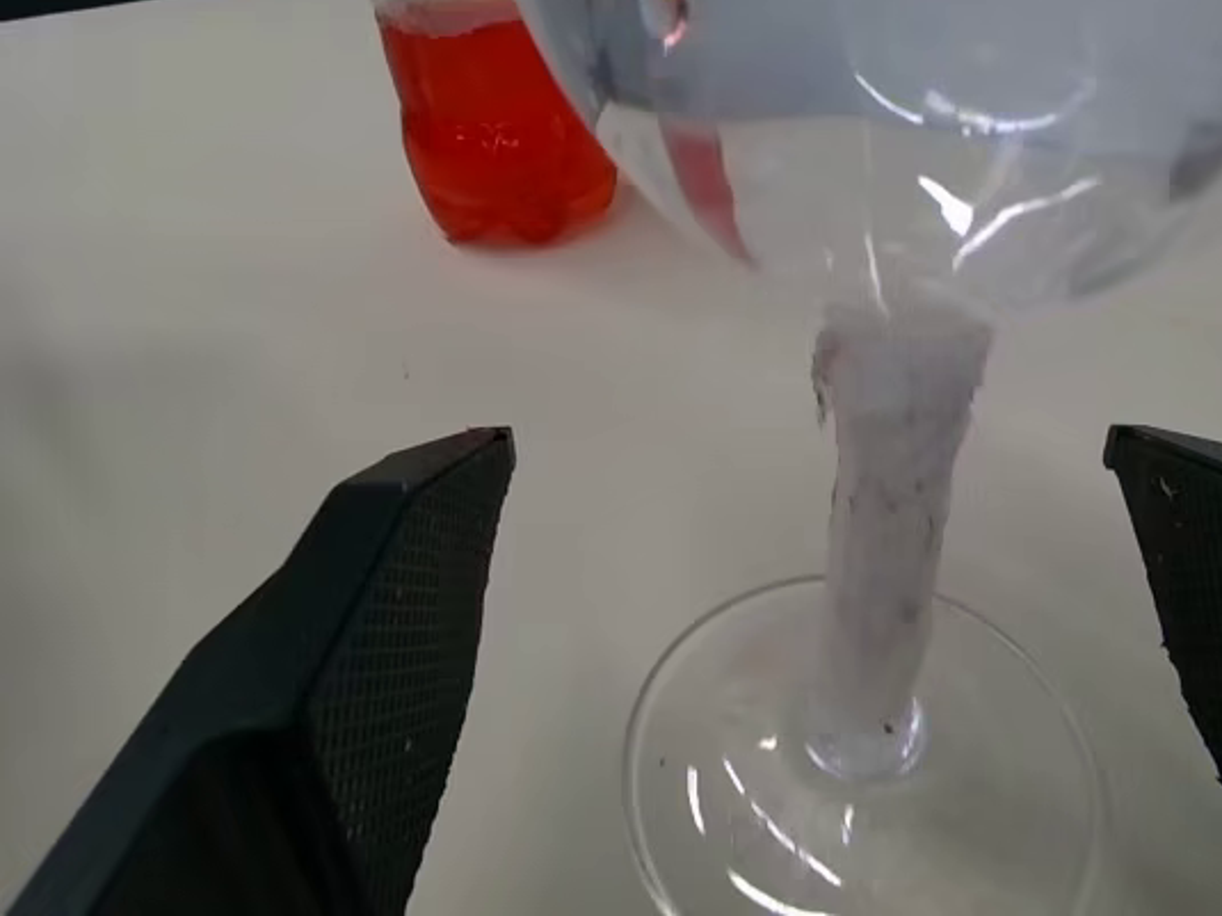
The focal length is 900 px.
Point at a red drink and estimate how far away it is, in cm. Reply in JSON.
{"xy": [510, 167], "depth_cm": 25.1}
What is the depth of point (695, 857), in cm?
12.5
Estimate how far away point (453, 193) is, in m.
0.26
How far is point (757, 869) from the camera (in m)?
0.12
